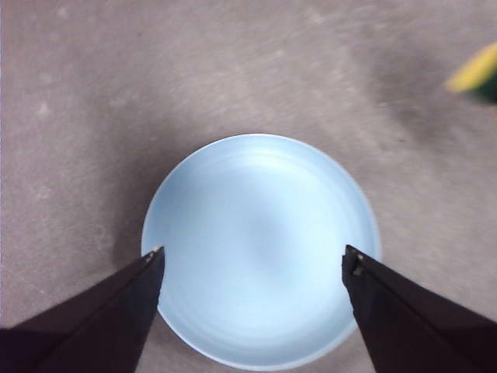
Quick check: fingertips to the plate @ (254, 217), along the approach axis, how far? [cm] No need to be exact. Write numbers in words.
Eighteen centimetres

